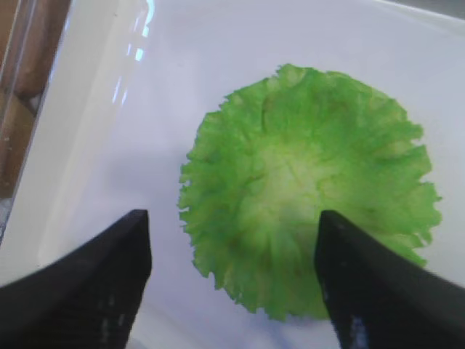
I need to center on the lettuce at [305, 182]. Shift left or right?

right

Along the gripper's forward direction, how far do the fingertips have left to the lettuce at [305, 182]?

4.5 centimetres

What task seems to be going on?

The gripper seems to be about to pick up, or to have just put down, the item in front of it.

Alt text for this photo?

A ruffled green leaf-like piece lies on a pale surface, with dark gripper tips in the foreground.

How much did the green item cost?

Can't tell from a photo.

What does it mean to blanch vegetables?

Boil them briefly, then cool them in ice water.

